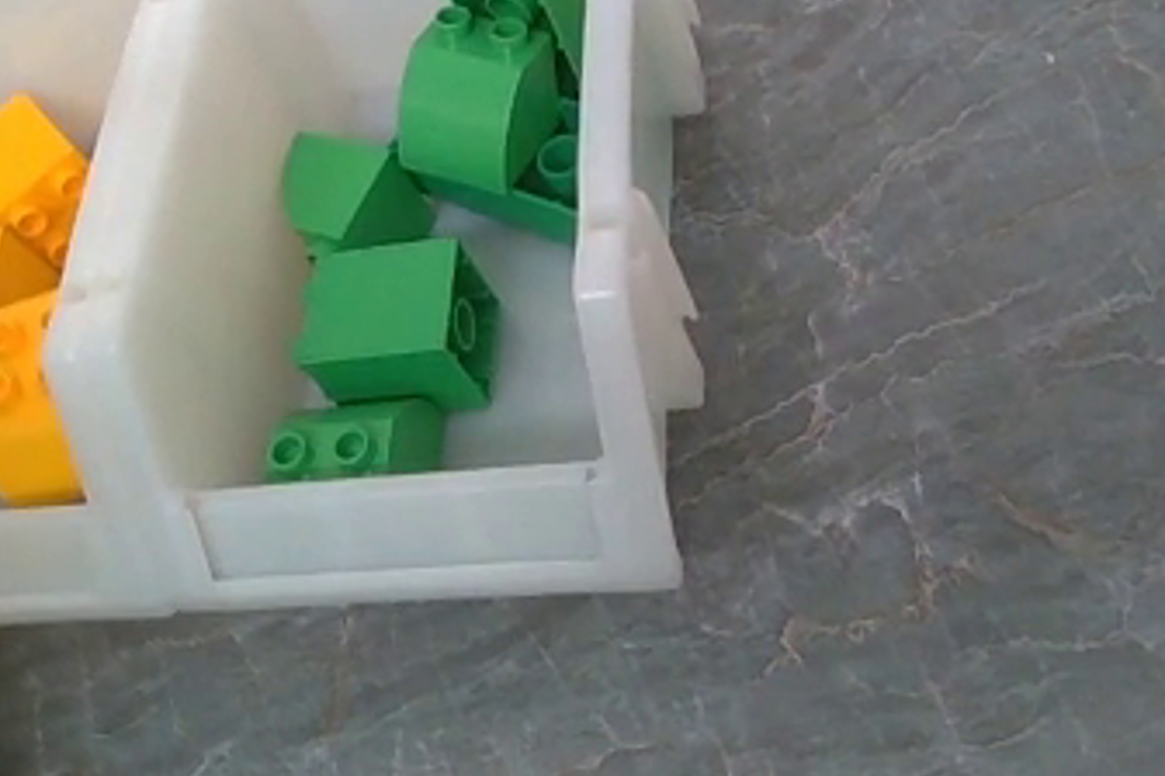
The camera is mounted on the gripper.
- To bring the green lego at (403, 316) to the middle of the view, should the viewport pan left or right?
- Left
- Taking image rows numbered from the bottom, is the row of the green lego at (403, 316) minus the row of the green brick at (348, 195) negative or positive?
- Negative
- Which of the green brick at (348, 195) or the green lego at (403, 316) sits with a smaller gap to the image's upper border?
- The green brick
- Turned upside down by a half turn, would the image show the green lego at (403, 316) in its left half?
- No
